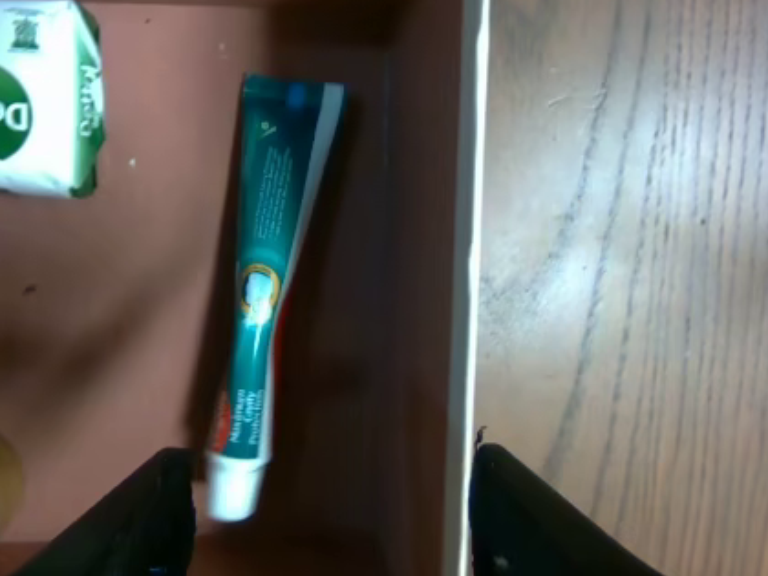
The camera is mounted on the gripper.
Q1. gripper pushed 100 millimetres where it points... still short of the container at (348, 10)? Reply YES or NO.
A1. YES.

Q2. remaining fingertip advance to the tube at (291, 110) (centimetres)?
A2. That'd be 11.9 centimetres.

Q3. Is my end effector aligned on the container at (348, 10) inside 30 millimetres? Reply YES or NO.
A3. NO.

